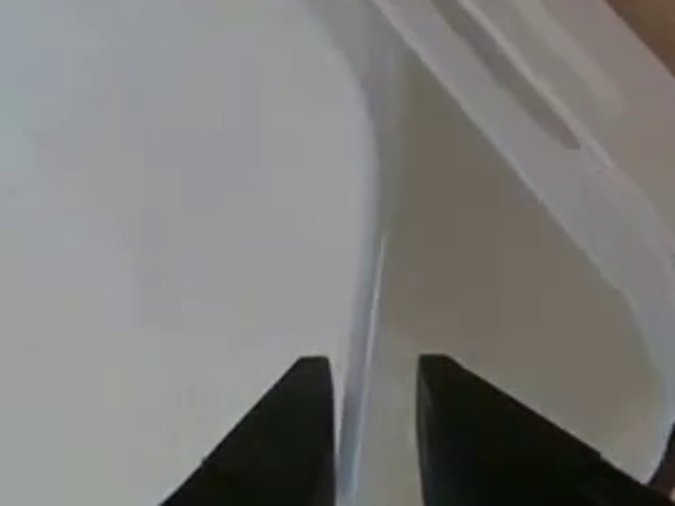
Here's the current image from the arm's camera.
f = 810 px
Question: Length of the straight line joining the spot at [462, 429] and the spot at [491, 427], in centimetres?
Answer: 0.3 centimetres

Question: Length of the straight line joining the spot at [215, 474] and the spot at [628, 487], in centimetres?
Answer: 3.6 centimetres

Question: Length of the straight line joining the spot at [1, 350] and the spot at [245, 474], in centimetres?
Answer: 15.6 centimetres

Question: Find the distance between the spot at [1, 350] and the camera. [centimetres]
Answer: 20.5 centimetres

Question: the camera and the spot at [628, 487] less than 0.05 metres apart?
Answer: no

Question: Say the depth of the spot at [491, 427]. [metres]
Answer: 0.082 metres

